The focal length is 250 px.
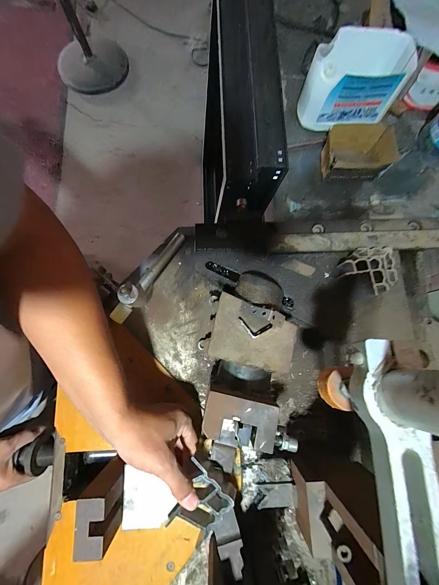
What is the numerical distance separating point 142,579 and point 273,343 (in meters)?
0.37

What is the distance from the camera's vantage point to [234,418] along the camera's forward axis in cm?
27.2

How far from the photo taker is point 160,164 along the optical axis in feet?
5.08

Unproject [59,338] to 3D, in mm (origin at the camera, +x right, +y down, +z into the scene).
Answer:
(-170, 50, 266)

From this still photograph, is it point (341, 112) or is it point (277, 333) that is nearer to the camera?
point (277, 333)

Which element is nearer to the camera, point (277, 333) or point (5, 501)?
point (277, 333)

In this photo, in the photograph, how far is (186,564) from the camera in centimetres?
34.7

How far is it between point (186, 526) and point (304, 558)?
0.17 meters

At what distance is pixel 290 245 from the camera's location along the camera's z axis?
0.38 m

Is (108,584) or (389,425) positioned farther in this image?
(108,584)

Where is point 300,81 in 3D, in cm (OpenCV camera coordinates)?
(21.7, -56.5, 66.8)

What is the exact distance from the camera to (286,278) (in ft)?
1.25

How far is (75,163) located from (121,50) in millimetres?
1146

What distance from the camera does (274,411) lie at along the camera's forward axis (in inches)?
10.78

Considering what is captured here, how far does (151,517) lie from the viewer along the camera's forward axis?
1.004ft

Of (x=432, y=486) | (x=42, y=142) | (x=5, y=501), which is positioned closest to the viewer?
(x=432, y=486)

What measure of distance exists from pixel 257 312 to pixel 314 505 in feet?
0.69

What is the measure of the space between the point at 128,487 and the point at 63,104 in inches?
83.91

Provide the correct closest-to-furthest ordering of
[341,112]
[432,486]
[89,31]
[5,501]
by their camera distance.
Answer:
[432,486] < [341,112] < [5,501] < [89,31]

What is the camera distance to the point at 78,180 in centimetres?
148.6

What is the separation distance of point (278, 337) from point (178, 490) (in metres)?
0.21

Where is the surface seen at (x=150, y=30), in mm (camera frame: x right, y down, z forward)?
(-459, -1734, 1649)

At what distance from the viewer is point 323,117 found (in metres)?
0.59
